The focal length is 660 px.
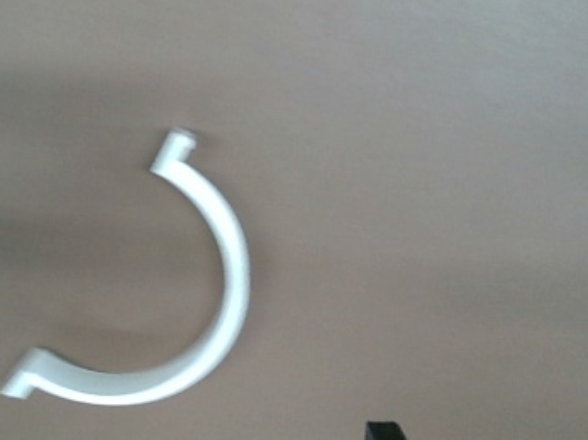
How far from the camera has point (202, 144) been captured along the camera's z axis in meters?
0.374

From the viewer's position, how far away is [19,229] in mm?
378

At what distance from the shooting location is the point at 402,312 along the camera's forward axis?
0.415 metres

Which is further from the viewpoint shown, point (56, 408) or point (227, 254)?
point (56, 408)

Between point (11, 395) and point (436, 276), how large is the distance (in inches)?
10.61

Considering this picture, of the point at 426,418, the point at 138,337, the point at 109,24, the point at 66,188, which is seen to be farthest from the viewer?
the point at 426,418

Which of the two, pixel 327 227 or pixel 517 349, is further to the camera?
pixel 517 349

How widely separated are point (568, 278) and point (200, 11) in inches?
10.64

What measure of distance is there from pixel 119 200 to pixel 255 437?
179 mm

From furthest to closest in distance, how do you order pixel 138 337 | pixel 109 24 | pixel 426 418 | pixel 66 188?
pixel 426 418
pixel 138 337
pixel 66 188
pixel 109 24

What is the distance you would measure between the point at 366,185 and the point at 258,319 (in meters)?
0.105

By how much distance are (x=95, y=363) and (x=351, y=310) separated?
0.163 metres

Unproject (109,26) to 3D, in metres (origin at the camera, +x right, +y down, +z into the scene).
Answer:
(-0.102, -0.108, 0.350)

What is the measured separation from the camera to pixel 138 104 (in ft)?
1.194

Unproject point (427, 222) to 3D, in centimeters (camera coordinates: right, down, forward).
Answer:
(7.8, 0.1, 40.0)

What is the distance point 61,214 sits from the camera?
37.8 centimetres

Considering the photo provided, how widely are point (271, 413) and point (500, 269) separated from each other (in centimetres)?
16.8

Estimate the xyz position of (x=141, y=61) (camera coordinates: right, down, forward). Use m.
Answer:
(-0.086, -0.089, 0.358)

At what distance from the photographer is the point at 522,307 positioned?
42.1 cm

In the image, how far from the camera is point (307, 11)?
0.359 meters

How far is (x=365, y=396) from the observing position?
430 mm

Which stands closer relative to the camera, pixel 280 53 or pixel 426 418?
pixel 280 53

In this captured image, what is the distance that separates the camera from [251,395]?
0.422 m
